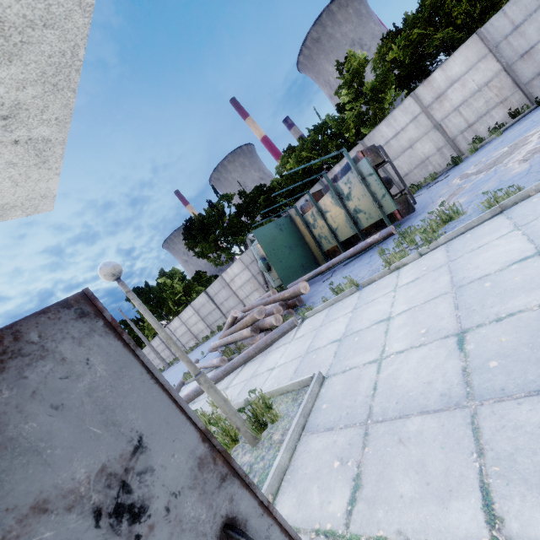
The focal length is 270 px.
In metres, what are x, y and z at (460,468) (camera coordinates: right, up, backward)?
(1.31, -1.37, -1.87)

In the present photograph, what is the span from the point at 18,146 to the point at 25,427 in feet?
3.33

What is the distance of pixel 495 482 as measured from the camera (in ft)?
5.48

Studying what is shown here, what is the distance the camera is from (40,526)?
2.04ft

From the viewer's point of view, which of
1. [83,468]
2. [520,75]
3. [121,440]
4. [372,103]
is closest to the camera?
[83,468]

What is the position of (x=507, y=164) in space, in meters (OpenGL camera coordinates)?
(6.07, 2.70, -6.89)

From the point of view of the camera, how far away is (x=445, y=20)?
13.8m

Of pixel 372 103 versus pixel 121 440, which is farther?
pixel 372 103

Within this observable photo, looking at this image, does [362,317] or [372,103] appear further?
[372,103]

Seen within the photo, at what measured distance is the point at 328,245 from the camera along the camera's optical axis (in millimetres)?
12570

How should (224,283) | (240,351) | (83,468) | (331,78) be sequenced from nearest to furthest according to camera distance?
(83,468), (240,351), (224,283), (331,78)

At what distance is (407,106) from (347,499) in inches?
593

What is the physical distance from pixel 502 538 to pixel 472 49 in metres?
15.6

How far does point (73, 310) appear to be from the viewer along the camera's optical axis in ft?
2.89

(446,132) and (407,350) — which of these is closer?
(407,350)

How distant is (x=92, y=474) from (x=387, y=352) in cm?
360

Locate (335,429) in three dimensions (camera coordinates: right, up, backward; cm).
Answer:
(74, -181, -307)

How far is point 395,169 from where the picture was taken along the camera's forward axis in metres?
9.14

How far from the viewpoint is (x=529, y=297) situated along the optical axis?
8.91 feet

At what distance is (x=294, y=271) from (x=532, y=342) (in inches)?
442

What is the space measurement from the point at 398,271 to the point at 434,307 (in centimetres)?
226

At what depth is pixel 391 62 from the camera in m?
15.9

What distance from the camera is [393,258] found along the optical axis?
6.11m
